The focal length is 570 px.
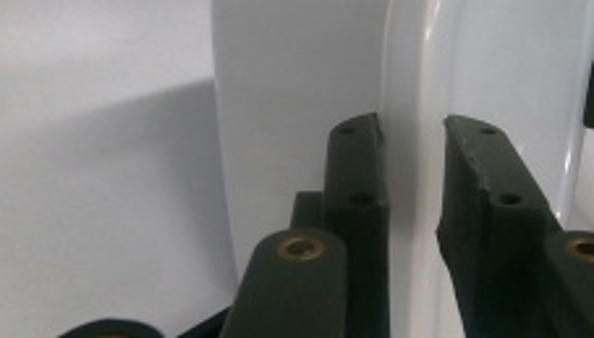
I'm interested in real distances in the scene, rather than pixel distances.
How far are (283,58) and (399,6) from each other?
0.04m

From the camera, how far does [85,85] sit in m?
0.17

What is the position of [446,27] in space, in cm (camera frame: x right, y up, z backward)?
(2.9, 2.8, -10.8)

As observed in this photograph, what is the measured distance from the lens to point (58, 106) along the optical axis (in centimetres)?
15.9

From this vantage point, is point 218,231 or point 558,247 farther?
point 218,231

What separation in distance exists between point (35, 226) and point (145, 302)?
33mm

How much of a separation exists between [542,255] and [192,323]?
0.11 metres

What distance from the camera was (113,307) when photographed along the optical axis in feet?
0.49

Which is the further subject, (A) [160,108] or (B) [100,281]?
(A) [160,108]

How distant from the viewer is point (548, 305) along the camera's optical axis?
67 mm

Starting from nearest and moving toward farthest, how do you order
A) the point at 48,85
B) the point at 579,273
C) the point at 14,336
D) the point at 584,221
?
the point at 579,273
the point at 14,336
the point at 48,85
the point at 584,221

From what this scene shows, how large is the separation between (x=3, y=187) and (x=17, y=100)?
2.3 centimetres

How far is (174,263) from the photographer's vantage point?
16.4cm

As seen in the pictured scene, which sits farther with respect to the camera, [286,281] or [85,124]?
[85,124]

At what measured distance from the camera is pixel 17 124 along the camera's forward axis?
5.94 inches

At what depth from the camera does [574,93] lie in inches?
7.11

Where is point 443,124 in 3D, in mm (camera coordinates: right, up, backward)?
(30, 9, -113)

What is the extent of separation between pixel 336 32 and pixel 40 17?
8.8cm

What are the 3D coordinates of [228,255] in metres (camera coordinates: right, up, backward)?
(-0.020, -0.026, -0.176)

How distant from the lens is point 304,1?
0.424 feet

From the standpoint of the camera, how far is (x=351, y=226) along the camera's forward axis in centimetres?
8.1

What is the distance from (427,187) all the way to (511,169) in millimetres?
30

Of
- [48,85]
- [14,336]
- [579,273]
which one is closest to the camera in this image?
[579,273]
